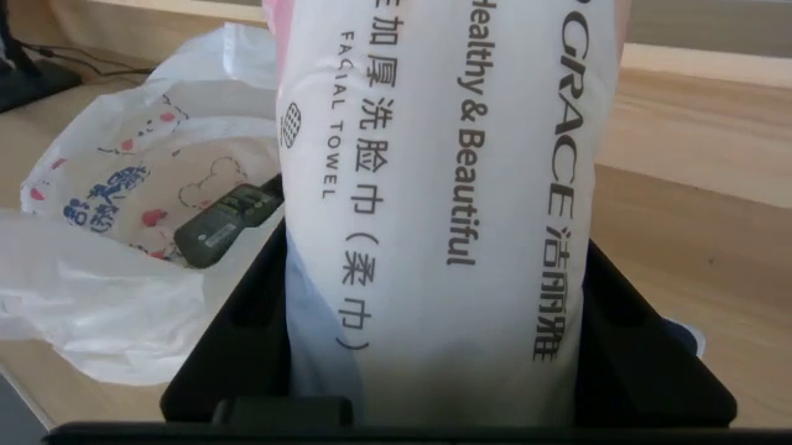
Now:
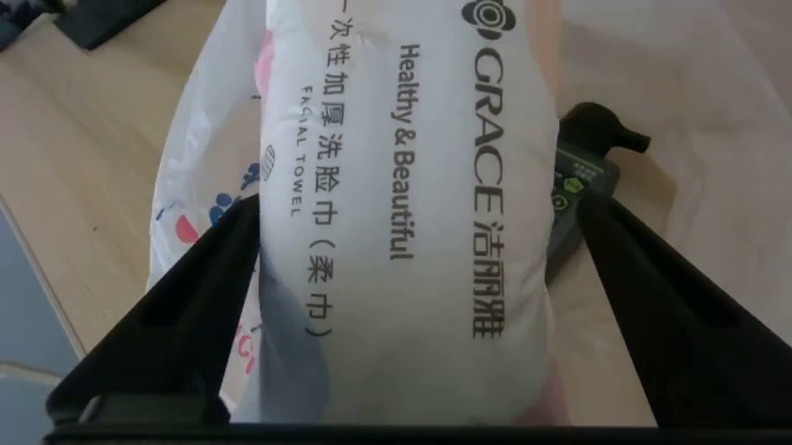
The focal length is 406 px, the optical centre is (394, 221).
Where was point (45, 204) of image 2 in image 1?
out of view
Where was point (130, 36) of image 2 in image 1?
[36, 108]
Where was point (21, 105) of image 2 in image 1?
out of view
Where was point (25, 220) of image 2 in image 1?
out of view
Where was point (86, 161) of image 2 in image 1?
out of view
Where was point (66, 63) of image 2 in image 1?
out of view
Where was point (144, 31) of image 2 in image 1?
[49, 106]
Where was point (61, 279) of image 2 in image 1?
out of view
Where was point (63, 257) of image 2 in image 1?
out of view
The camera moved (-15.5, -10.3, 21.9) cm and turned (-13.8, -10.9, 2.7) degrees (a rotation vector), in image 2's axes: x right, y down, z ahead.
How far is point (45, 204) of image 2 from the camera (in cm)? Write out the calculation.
Match in image 1: out of view, so can't triangulate
Depth: about 36.6 cm
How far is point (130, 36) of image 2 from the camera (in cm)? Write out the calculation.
Match in image 1: (36, 108)
Lens distortion: small
Corrected for the turn = (36, 108) rotated by (13.8, 10.9, -2.7) degrees = (125, 33)
Parallax in x = 125 - 130 = -5 px, too small to triangulate
Depth: about 54.5 cm
